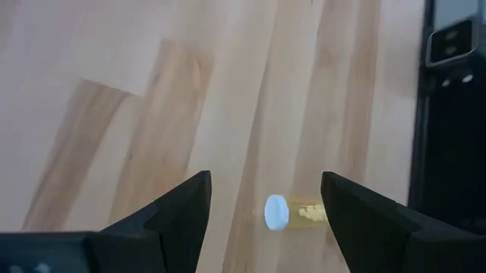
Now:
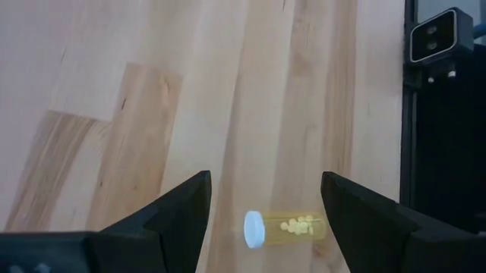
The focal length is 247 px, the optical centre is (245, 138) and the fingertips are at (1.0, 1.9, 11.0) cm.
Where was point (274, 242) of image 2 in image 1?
[293, 225]
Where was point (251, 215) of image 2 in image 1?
[274, 198]
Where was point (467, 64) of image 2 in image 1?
[482, 71]
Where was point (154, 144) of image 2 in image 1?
[184, 123]
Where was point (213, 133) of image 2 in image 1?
[240, 119]
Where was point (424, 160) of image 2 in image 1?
[432, 160]
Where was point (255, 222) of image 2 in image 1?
[278, 204]
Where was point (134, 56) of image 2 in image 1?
[169, 33]
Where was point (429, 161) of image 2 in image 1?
[437, 162]
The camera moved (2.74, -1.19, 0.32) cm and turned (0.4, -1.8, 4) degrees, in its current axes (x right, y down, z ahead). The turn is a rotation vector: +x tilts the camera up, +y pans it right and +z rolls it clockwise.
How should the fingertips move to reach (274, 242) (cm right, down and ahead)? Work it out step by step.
In image 1: (293, 225)
Lens distortion: small
Corrected for the turn = (293, 225) rotated by (-0.4, 1.8, -4) degrees = (307, 224)
Parallax in x = 307 - 274 = 33 px
Pixels from centre = 307 - 245 = 62 px
Depth = (focal length * move right - pixels from centre * move ahead) / parallax = (247 * 2.74 - 62 * 0.32) / 33 = (676.78 - 19.84) / 33 = 656.94 / 33 = 19.9 cm
Right of the camera = (x - centre x) * depth / focal length = (274 - 245) * 19.9 / 247 = 2.3 cm
Down from the camera = (y - centre y) * depth / focal length = (242 - 138) * 19.9 / 247 = 8.4 cm
Offset = (right, down, depth) - fingertips = (2.3, 8.4, 19.9) - (1.0, 1.9, 11.0) = (1.3, 6.5, 8.9) cm
Between the fingers? no
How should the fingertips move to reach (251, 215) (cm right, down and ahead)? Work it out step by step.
In image 1: (274, 198)
Lens distortion: small
Corrected for the turn = (274, 198) rotated by (-0.4, 1.8, -4) degrees = (286, 198)
Parallax in x = 286 - 251 = 35 px
Pixels from centre = 286 - 245 = 41 px
Depth = (focal length * move right - pixels from centre * move ahead) / parallax = (247 * 2.74 - 41 * 0.32) / 35 = (676.78 - 13.12) / 35 = 663.66 / 35 = 19.0 cm
Right of the camera = (x - centre x) * depth / focal length = (251 - 245) * 19.0 / 247 = 0.5 cm
Down from the camera = (y - centre y) * depth / focal length = (215 - 138) * 19.0 / 247 = 5.9 cm
Offset = (right, down, depth) - fingertips = (0.5, 5.9, 19.0) - (1.0, 1.9, 11.0) = (-0.5, 4.0, 8.0) cm
Between the fingers? no
